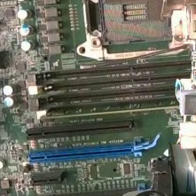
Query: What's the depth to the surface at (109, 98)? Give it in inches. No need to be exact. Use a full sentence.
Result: Measured from the camera, the surface at (109, 98) is 12 inches away.
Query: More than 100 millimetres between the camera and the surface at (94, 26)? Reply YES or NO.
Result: YES
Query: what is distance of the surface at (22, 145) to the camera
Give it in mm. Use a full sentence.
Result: The range from the camera to the surface at (22, 145) is 327 millimetres.
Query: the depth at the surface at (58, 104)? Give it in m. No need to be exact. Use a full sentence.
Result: The surface at (58, 104) has a depth from the camera of 0.31 metres.
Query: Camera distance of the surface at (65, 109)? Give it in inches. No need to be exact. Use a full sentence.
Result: From the lens, the surface at (65, 109) is about 12 inches away.
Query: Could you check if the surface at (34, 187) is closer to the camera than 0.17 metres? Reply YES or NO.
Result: NO
